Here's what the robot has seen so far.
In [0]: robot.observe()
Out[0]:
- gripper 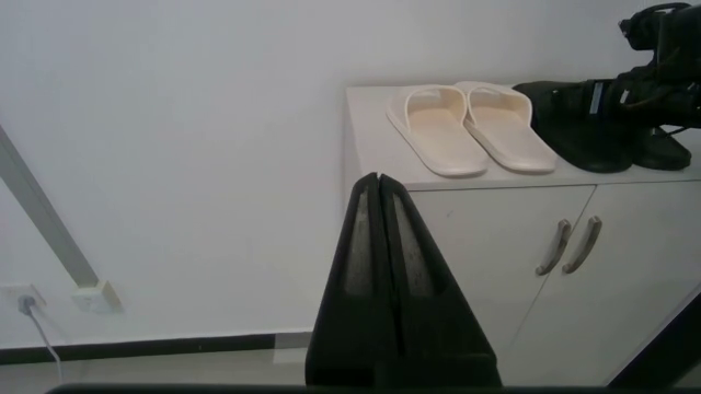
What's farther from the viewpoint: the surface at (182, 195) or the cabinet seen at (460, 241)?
surface at (182, 195)
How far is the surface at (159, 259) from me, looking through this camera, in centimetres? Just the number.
62.4
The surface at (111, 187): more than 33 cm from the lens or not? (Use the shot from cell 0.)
yes
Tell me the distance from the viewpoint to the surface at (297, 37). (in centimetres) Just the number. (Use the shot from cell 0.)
44.0
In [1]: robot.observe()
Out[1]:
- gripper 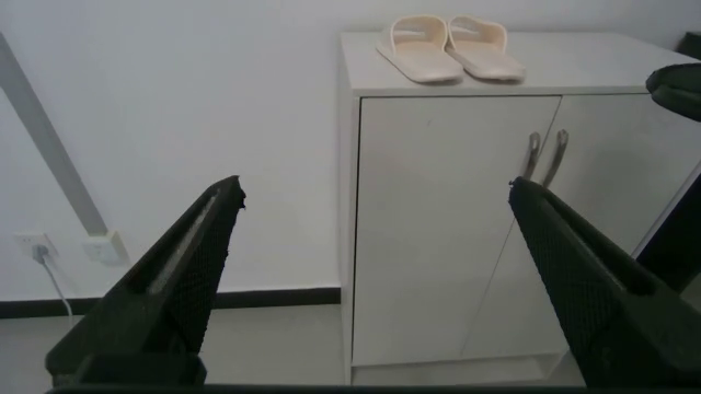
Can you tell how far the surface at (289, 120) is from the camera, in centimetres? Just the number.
58.7
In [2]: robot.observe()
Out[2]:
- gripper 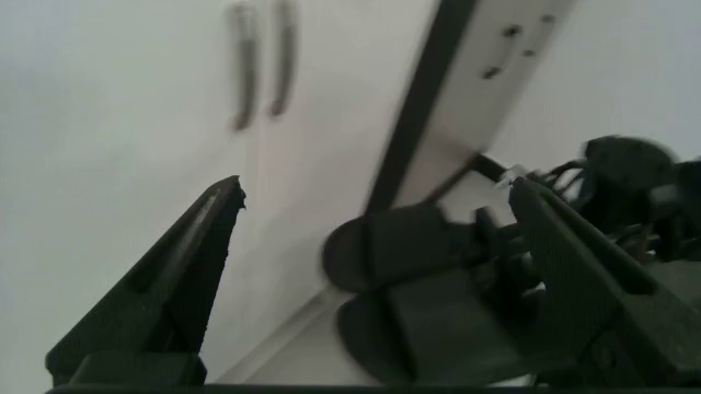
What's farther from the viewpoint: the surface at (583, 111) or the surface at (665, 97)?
surface at (583, 111)
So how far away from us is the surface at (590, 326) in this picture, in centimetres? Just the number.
8.4
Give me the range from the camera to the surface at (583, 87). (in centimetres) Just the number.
92.1
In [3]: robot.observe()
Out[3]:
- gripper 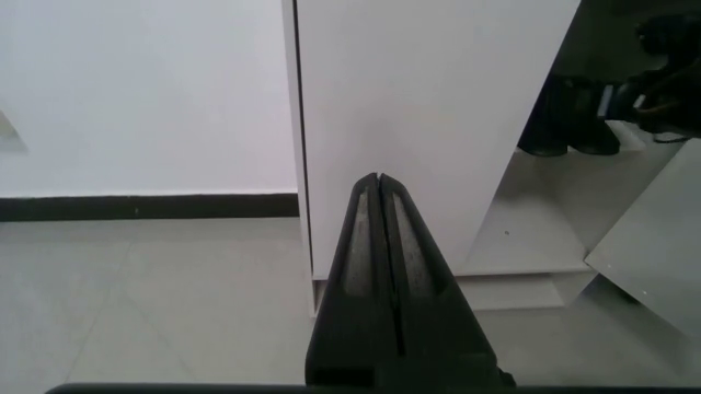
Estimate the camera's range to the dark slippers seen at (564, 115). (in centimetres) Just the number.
36.8
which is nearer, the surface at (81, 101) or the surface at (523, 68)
surface at (523, 68)
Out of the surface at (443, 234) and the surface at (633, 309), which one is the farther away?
surface at (633, 309)
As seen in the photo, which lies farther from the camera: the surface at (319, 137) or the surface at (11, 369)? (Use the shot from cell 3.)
surface at (11, 369)
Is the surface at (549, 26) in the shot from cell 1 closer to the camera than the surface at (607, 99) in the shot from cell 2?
yes
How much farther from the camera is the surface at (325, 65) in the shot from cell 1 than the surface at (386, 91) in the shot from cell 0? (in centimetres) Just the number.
8.5
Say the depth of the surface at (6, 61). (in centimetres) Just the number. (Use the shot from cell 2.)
17.8
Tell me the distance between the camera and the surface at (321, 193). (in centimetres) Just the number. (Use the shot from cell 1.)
67.2
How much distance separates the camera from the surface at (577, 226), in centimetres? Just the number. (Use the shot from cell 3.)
52.3
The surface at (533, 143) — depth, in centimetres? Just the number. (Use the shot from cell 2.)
106.6
